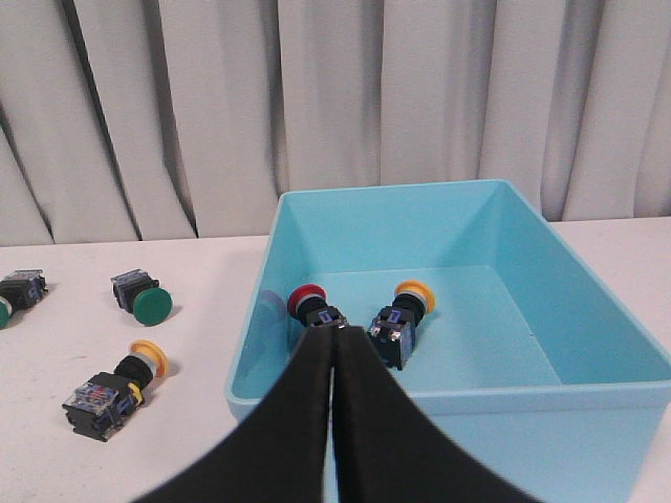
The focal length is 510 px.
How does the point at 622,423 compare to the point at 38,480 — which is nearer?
the point at 622,423

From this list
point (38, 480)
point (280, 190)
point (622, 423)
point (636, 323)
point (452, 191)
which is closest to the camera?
point (622, 423)

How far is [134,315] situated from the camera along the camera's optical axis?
1.759ft

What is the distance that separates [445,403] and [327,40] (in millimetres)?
431

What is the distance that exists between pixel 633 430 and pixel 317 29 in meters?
0.465

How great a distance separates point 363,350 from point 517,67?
550 mm

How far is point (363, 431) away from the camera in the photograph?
0.073m

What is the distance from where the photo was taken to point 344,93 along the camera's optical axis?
1.968 feet

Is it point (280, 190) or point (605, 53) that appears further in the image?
point (280, 190)

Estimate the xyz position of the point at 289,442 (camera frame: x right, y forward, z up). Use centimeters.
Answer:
(-0.6, 6.9, -2.7)

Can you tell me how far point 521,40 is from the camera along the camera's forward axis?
55.5cm

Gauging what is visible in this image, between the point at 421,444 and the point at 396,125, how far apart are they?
1.853 feet

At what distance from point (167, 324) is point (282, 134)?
26.4cm

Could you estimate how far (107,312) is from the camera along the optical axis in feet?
1.798

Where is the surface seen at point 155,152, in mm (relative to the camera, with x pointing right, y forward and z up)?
(-216, 634, 106)

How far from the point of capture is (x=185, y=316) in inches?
20.98

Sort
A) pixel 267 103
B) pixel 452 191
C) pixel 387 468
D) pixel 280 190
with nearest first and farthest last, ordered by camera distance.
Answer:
pixel 387 468
pixel 452 191
pixel 267 103
pixel 280 190

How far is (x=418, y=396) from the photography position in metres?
0.264

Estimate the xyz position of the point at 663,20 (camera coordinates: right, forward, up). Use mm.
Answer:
(340, 533, 225)

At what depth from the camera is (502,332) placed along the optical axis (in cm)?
46.6

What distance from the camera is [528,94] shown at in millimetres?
582

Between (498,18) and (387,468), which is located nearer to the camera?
(387,468)

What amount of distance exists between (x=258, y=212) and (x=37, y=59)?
0.301 meters
